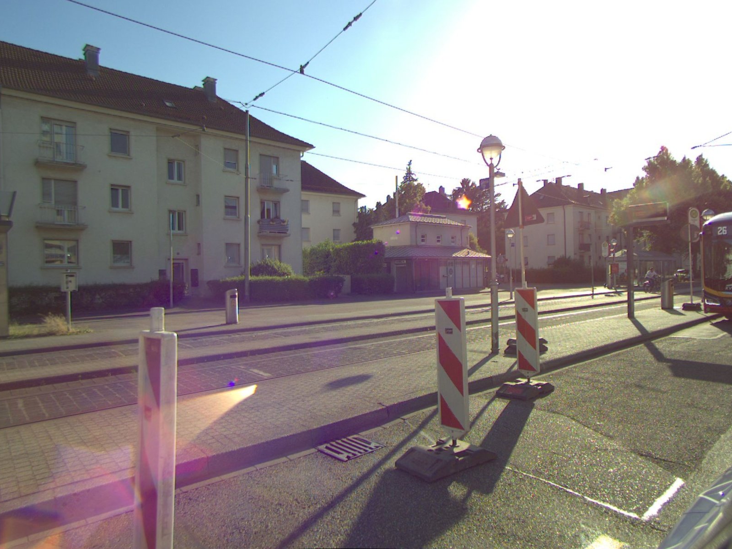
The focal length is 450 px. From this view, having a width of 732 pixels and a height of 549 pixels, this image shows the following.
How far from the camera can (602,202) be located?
67789 millimetres

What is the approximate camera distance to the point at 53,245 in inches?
875

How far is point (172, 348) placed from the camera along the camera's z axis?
10.0 metres

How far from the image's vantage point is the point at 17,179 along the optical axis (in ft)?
68.4

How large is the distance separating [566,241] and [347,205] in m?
31.1

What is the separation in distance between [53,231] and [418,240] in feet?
80.5

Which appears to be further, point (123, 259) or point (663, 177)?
point (663, 177)

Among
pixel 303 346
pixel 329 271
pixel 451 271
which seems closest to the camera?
pixel 303 346

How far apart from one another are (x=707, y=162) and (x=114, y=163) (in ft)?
218

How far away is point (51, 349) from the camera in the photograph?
32.4ft

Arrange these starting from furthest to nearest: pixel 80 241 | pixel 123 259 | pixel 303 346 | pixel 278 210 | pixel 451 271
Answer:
pixel 451 271 → pixel 278 210 → pixel 123 259 → pixel 80 241 → pixel 303 346

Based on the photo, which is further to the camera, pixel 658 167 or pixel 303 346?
pixel 658 167

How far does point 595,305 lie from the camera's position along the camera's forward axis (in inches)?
762

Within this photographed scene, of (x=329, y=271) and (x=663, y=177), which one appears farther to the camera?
(x=663, y=177)

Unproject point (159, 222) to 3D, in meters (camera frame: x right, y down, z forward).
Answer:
(-11.94, -2.89, 25.84)

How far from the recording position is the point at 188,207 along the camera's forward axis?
2694cm

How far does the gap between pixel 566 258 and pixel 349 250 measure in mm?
38306

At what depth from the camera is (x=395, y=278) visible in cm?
3485

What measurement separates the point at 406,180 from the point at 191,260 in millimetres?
41619

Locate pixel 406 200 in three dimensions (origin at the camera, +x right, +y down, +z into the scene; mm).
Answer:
(5699, -10136, 64492)

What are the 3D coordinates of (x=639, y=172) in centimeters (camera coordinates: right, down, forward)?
(3230, -1162, 5494)

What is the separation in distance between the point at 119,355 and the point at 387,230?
3066 cm

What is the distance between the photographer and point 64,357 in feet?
29.5
